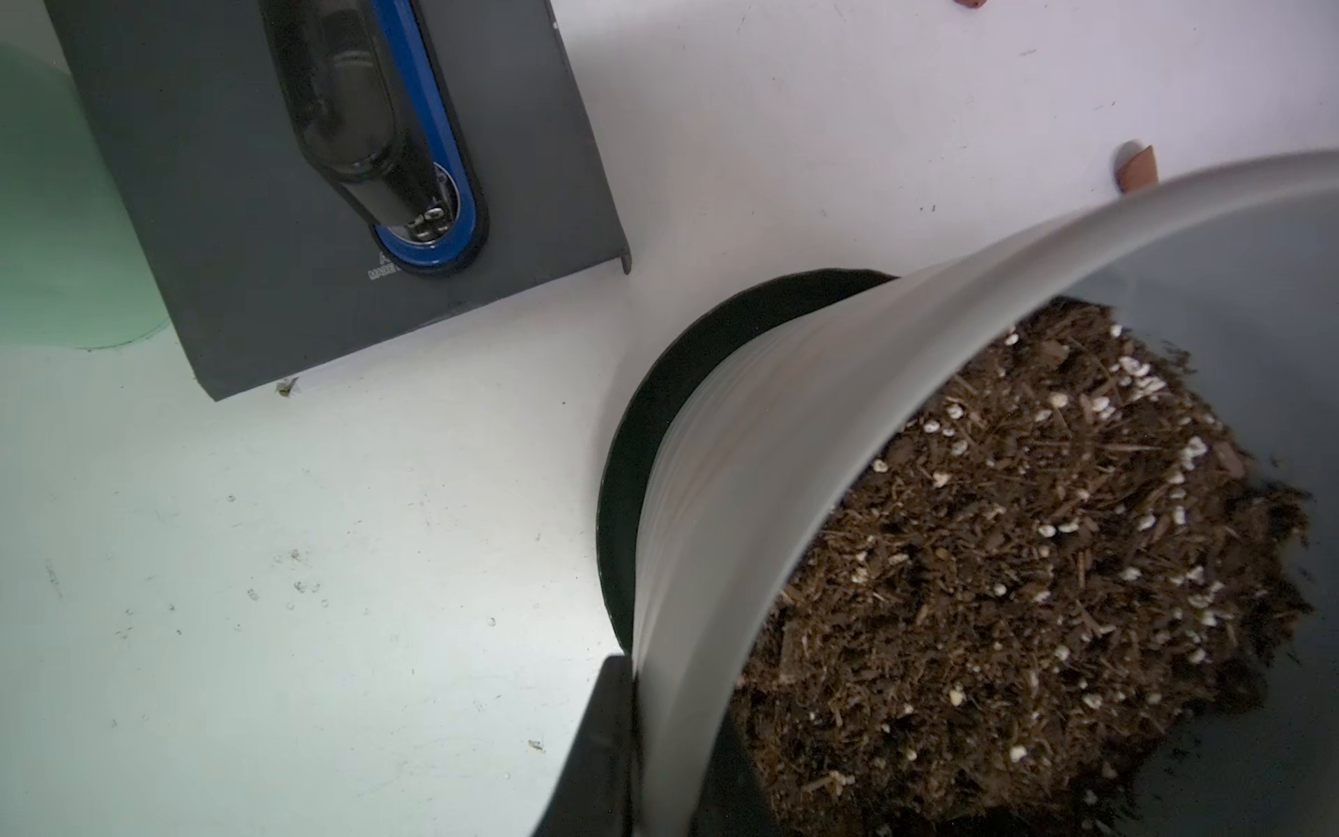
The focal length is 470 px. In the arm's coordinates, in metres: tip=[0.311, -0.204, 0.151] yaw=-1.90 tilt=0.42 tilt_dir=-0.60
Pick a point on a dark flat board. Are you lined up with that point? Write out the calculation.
Dark flat board: pixel (217, 217)
Where the gripper would land: (661, 678)
Gap right in the image: about -0.152 m
Gap up in the image: about 0.114 m
Image right, in the arm's axes = (cos(yaw), sin(yaw)) = (cos(-1.90), sin(-1.90)) = (-0.323, -0.946)
Image up, in the arm's axes = (-sin(yaw), cos(yaw)) = (0.946, -0.323)
Move = gap right * image right + gap up * image up = -0.152 * (-0.323, -0.946) + 0.114 * (0.946, -0.323) = (0.157, 0.107) m
Goal = tip + move = (0.311, -0.204) + (0.157, 0.107) = (0.468, -0.097) m
Length of the move = sqrt(0.157^2 + 0.107^2) = 0.190 m
Lined up (within 0.02 m)? 0.190 >= 0.02, so no
